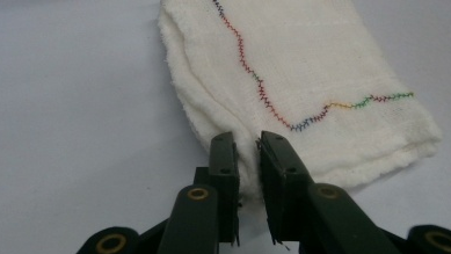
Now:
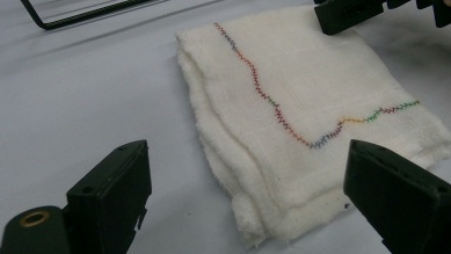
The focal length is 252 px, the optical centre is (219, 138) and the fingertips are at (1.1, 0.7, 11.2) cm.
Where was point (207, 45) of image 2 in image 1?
[192, 7]
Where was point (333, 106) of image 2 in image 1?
[321, 87]
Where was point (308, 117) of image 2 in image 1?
[293, 97]
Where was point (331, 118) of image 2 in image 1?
[317, 101]
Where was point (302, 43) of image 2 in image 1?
[296, 17]
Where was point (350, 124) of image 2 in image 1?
[337, 109]
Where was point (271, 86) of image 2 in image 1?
[257, 59]
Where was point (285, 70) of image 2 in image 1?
[275, 44]
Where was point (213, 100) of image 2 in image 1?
[193, 63]
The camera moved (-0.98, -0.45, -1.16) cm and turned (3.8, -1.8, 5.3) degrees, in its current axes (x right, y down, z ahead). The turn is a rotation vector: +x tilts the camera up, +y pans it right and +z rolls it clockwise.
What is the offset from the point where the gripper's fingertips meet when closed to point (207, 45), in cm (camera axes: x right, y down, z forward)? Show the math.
In image 1: (192, 7)
Lens distortion: small
Without the rotation = (192, 7) rotated by (-3.8, 1.8, -5.3) degrees = (190, 30)
Disparity in x = 190 - 207 = -17 px
Pixels from centre = 190 - 219 = -29 px
Depth = (focal length * move right - pixels from centre * move ahead) / disparity = (252 * (-0.98) - (-29) * (-1.16)) / (-17) = (-246.96 - 33.64) / (-17) = -280.6 / (-17) = 16.5 cm
Right of the camera = (x - centre x) * depth / focal length = (207 - 219) * 16.5 / 252 = -0.8 cm
Down from the camera = (y - centre y) * depth / focal length = (45 - 138) * 16.5 / 252 = -6.1 cm
Offset = (right, down, depth) - fingertips = (-0.8, -6.1, 16.5) - (1.1, 0.7, 11.2) = (-1.9, -6.8, 5.3) cm
Between the fingers? no
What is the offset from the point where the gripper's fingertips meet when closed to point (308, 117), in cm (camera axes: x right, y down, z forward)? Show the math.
In image 1: (293, 97)
Lens distortion: small, but there's too little parallax to triangulate reliably
Depth ≈ 14.1 cm
Right of the camera = (x - centre x) * depth / focal length = (308 - 219) * 14.1 / 252 = 5.0 cm
Down from the camera = (y - centre y) * depth / focal length = (117 - 138) * 14.1 / 252 = -1.2 cm
Offset = (right, down, depth) - fingertips = (5.0, -1.2, 14.1) - (1.1, 0.7, 11.2) = (3.9, -1.9, 2.9) cm
Between the fingers? no
